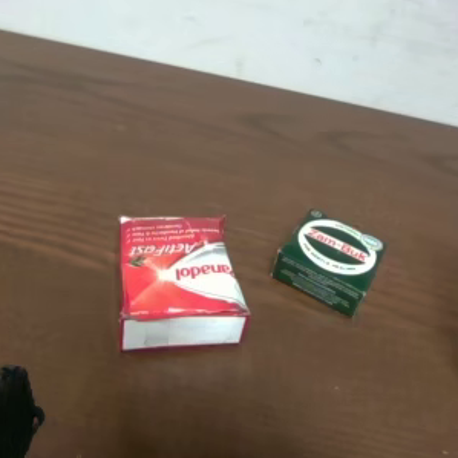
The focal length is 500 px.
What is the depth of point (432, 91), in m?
0.584
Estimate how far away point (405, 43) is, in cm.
55.5
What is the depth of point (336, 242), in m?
0.340
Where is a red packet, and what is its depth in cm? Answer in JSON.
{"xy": [184, 308], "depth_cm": 26.7}
